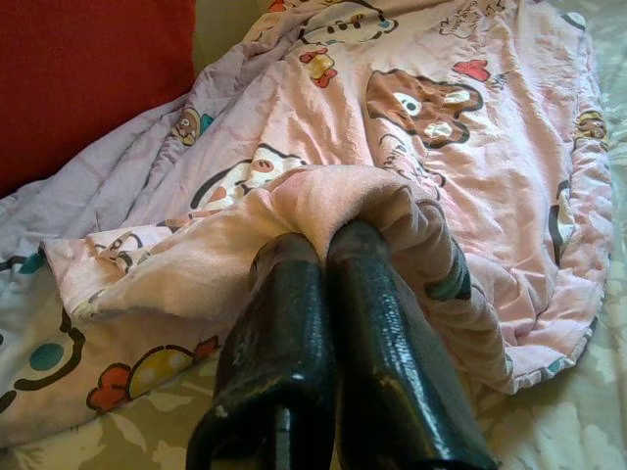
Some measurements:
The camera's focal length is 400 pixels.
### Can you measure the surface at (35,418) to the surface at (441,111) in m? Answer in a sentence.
From the surface at (35,418) to the surface at (441,111) it is 0.647 meters.

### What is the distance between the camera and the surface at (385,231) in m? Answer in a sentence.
Along the camera's viewing axis, the surface at (385,231) is 0.100 meters out.

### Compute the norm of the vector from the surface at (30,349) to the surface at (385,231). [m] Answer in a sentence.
From the surface at (30,349) to the surface at (385,231) it is 0.414 meters.

